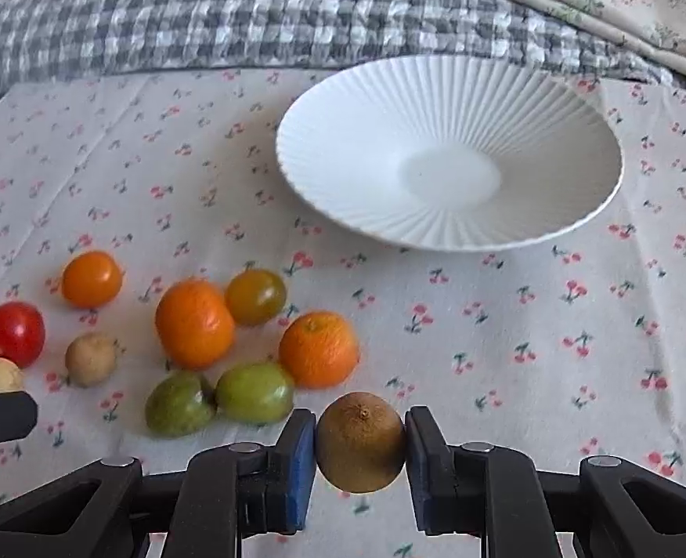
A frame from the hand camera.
Where along the depth axis is the brown fuzzy kiwi-like fruit at (361,442), counting from the camera? A rough figure will do. Reply in plain English.
The depth is 13 centimetres.
how far is it the spot at (315,246) to the brown fuzzy kiwi-like fruit at (361,442)
A rough figure will do. Reply in plain English.
approx 23 centimetres
What's the camera depth reading for the spot at (55,425)? A rough figure will do. Reply in plain English.
Estimated at 27 centimetres.
What's the depth of the spot at (666,155) in this frame? A rough figure will do. Reply in plain English.
Its depth is about 39 centimetres.
Need depth of the white ribbed ceramic bowl at (363,125) from the camera. A rough figure will do. Reply in plain English.
That's 39 centimetres.
Can you tell how far the spot at (69,96) is from the camera? A rough figure will do. Reply in plain English.
It's about 51 centimetres away.
From the camera's point of view, is the spot at (315,246) more than 20 centimetres away? Reply YES or NO.
YES.
